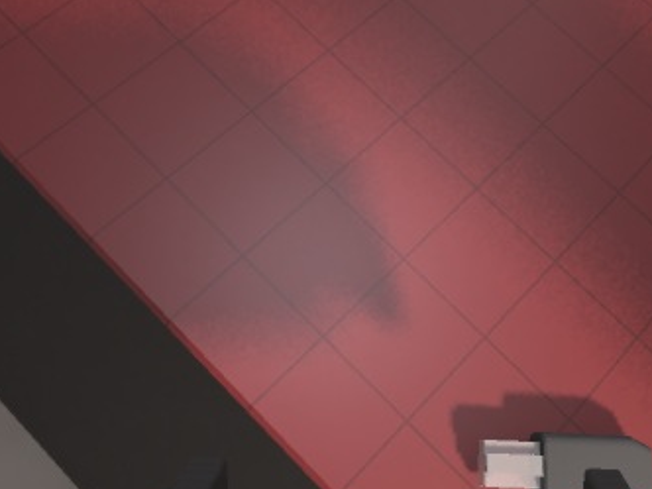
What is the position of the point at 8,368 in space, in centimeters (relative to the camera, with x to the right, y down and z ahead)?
(-51.6, 20.7, 108.1)

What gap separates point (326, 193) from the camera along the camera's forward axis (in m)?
0.187

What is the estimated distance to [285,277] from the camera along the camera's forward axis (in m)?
0.179

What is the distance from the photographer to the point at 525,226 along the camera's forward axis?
18.4 cm

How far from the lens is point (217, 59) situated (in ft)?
0.658

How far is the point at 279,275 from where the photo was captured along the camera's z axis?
0.589 ft

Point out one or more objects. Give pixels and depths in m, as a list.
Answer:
- plug (564, 464): 0.150 m

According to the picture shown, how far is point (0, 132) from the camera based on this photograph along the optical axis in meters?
0.192

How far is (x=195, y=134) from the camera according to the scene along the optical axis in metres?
0.193

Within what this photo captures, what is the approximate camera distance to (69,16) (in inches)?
8.06

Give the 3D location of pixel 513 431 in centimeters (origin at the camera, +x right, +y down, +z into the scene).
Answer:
(5.3, 5.2, 16.6)
